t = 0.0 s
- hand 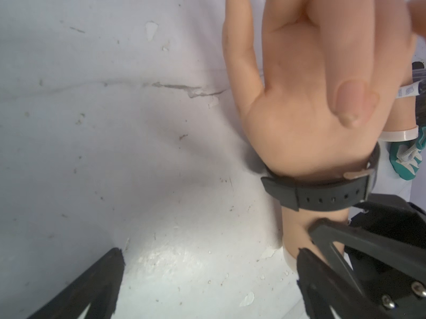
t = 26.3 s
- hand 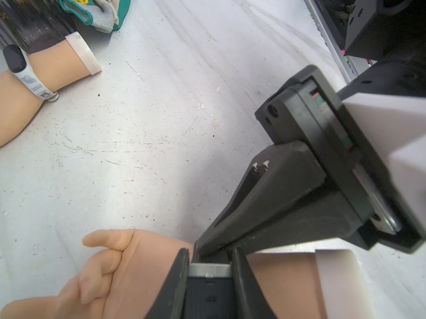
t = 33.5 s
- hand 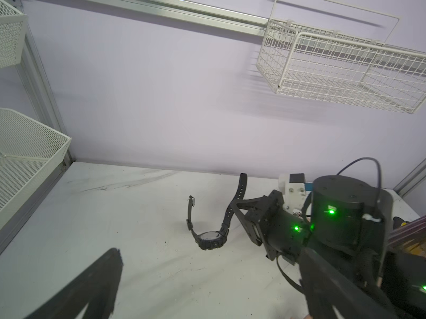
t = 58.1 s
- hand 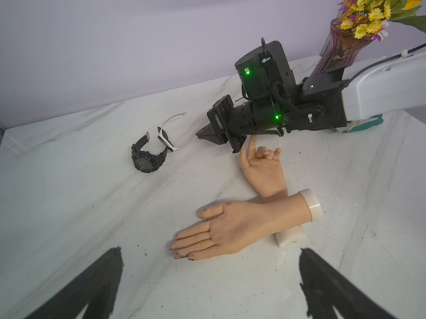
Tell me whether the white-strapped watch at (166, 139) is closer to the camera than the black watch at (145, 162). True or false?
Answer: false
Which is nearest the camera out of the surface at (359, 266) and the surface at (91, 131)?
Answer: the surface at (359, 266)
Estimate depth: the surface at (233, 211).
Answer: around 0.320 m
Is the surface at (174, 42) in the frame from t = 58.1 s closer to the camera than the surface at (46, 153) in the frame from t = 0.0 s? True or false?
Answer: false
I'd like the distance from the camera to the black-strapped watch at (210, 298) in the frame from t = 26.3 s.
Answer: around 0.079 m
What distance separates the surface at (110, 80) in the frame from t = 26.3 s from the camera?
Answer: around 0.264 m
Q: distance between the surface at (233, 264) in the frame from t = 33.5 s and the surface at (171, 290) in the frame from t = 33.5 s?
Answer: around 0.134 m
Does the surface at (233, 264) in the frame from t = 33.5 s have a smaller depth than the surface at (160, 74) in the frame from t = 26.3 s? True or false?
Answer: false
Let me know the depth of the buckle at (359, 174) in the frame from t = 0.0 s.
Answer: around 0.108 m
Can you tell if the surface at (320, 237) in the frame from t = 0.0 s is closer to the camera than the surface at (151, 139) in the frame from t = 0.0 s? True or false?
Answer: false
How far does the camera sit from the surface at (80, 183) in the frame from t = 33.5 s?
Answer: around 0.479 m
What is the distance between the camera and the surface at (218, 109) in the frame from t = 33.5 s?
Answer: around 0.495 m
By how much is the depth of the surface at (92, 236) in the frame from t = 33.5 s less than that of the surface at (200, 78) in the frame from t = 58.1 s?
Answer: 0.264 m
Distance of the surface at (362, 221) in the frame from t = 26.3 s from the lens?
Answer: around 0.085 m
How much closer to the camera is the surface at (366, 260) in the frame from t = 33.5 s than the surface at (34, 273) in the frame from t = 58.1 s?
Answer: 0.121 m
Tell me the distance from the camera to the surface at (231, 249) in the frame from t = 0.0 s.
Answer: around 0.150 m
